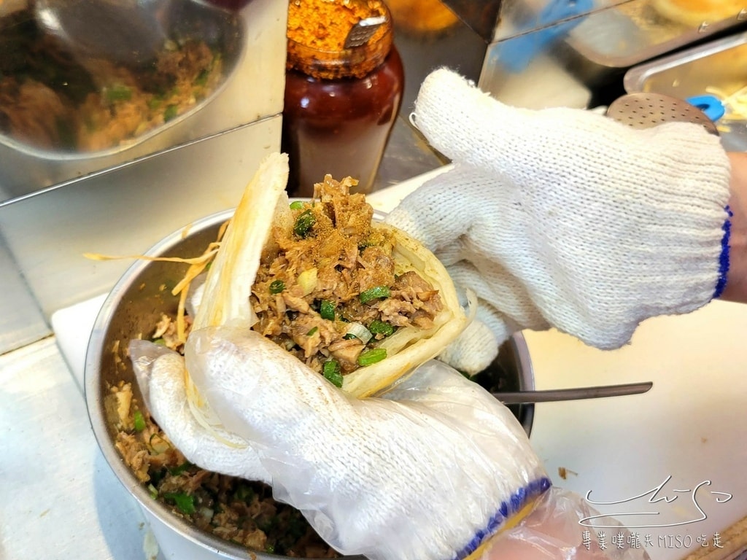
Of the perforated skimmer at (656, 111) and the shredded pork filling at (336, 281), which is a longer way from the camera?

It's the perforated skimmer.

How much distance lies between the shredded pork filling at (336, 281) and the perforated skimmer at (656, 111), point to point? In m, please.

Looks like 0.331 m.

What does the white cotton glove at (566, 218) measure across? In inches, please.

Just about 4.8 in.

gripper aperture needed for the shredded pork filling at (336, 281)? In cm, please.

7.7 cm wide.

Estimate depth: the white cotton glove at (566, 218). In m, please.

I'd estimate 0.355 m.

